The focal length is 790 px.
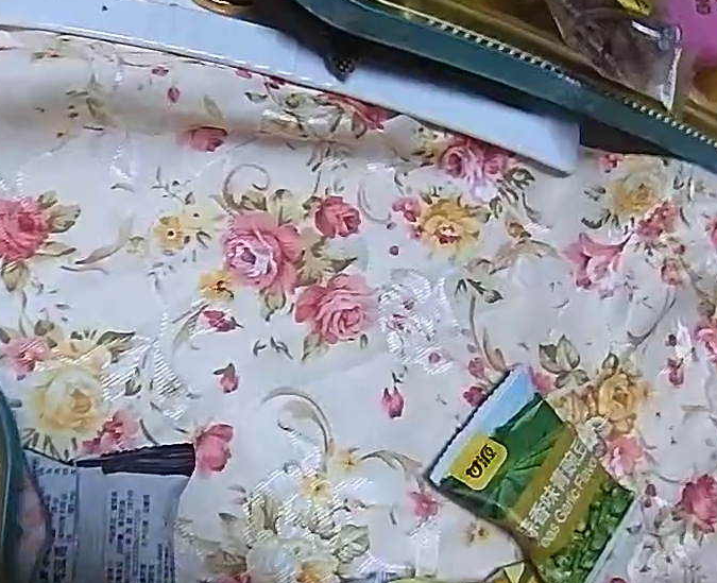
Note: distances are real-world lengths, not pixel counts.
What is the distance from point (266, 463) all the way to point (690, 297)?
18.8 centimetres

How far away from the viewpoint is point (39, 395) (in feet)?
0.729

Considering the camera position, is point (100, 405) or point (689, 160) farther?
point (689, 160)

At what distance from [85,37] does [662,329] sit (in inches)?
9.49

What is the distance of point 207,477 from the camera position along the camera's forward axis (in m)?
0.233

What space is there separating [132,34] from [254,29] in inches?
1.66

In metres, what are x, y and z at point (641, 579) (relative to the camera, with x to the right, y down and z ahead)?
(0.111, 0.105, 0.276)

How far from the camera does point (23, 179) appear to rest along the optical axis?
9.33 inches

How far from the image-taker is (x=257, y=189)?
0.872 feet

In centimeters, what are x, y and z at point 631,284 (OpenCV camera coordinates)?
(10.9, -0.6, 30.4)

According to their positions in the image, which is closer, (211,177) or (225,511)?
(225,511)

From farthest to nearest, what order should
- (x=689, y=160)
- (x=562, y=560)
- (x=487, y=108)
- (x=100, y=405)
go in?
(x=689, y=160)
(x=487, y=108)
(x=562, y=560)
(x=100, y=405)

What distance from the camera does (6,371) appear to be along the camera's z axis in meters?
0.220

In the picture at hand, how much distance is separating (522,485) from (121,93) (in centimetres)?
18.1

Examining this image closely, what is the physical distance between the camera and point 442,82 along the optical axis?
28.2 centimetres

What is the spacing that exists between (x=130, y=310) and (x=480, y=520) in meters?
0.136

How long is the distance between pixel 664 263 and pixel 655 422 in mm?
63

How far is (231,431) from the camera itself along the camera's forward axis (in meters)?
0.240

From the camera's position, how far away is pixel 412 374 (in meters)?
0.266

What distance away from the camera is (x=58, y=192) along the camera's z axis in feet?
0.789

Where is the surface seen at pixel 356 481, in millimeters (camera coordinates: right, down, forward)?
(0, 61, 249)

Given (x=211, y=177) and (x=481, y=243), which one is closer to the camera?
(x=211, y=177)

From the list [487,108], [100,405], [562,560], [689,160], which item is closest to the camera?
[100,405]
